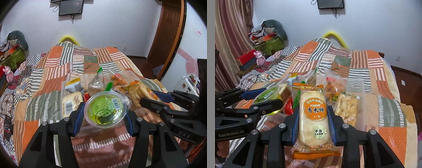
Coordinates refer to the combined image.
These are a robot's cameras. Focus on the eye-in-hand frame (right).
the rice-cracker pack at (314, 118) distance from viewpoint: 9.7 cm
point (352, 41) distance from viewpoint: 135.0 cm
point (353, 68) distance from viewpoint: 54.0 cm
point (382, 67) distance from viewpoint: 45.6 cm
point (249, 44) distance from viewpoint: 132.0 cm
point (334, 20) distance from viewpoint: 120.4 cm
